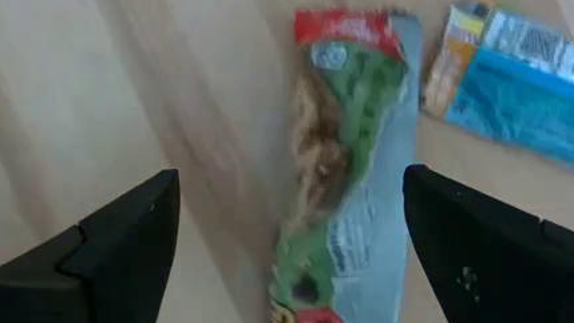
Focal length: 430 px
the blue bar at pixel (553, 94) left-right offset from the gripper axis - Right: 8.2cm
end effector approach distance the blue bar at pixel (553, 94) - 2.6cm
